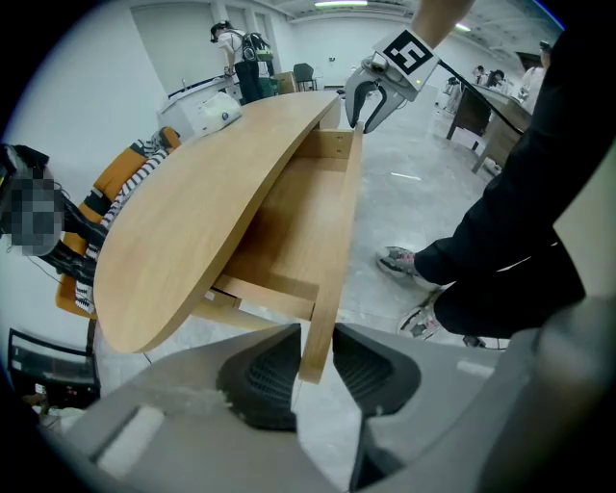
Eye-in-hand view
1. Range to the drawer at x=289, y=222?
0.221 metres
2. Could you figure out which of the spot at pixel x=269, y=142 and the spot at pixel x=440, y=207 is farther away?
the spot at pixel x=440, y=207
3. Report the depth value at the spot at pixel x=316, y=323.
0.104 metres
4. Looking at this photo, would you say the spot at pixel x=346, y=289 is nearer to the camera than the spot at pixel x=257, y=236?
no
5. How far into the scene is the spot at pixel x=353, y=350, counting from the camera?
0.079 metres
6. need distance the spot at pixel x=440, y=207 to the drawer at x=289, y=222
0.879 metres
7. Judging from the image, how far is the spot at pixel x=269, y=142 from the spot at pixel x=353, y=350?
0.268 metres
